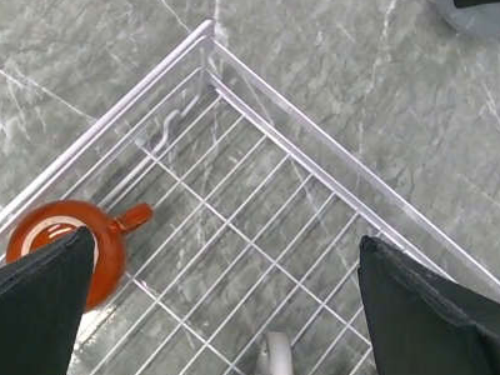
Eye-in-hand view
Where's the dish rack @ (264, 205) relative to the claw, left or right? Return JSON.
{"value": "right"}
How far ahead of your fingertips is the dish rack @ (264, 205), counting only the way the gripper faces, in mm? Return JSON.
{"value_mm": 199}
